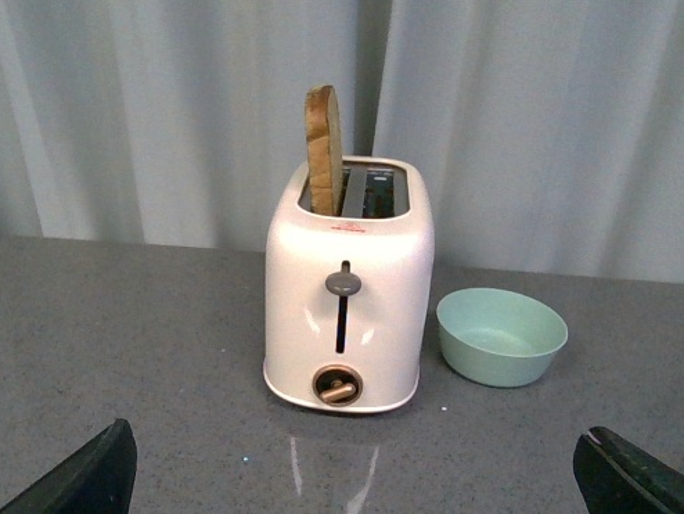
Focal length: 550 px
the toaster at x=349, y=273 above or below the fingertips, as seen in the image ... above
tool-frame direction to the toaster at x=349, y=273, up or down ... down
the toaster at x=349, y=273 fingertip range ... 27.9cm
